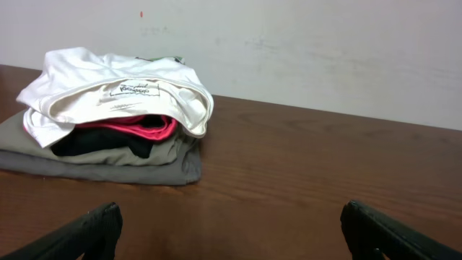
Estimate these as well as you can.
Input: Estimate the offset from the camera to the white label in cm, expressed along x right, y down, z forward.
Output: (-12.1, -5.3, 28.5)
